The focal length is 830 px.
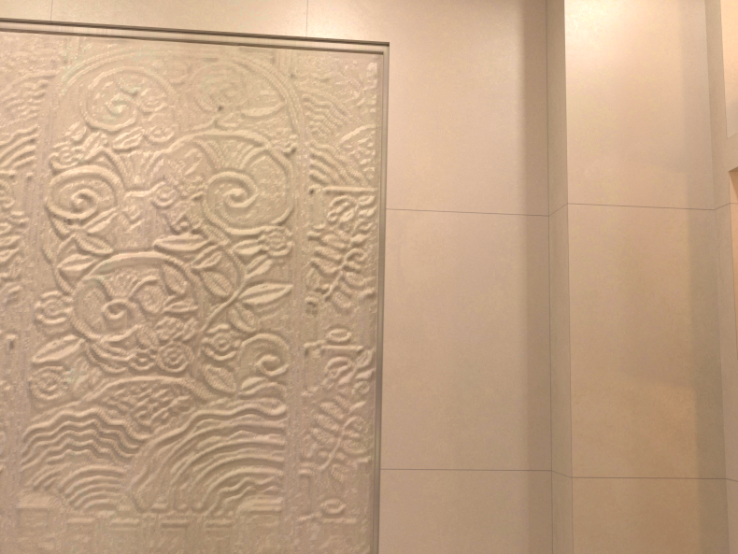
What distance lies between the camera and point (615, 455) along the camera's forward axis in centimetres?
191

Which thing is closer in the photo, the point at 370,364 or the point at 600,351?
the point at 600,351

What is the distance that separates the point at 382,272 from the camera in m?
2.09

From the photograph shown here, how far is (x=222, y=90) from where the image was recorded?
83.5 inches

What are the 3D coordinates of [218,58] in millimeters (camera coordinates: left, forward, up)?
(389, 2132, 565)

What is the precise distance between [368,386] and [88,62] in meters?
1.08

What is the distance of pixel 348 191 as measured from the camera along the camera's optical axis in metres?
2.11

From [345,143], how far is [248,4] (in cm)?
44

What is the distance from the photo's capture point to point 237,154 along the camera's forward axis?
211cm

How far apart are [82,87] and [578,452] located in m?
1.50

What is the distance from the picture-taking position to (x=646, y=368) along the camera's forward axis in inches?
76.5

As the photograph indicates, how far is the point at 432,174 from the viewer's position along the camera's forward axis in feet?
6.94

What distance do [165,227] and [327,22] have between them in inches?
26.5

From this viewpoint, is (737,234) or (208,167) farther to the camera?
(208,167)

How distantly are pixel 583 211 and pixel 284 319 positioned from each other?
78 centimetres

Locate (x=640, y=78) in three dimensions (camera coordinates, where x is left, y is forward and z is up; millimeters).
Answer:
(-677, 2033, 494)

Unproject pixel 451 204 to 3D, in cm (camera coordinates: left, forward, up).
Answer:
(-21, 211, 19)

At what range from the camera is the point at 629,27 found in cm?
205

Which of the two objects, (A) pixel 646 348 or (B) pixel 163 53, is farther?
(B) pixel 163 53

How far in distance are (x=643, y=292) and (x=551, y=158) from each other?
16.5 inches

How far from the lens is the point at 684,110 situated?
2033 millimetres
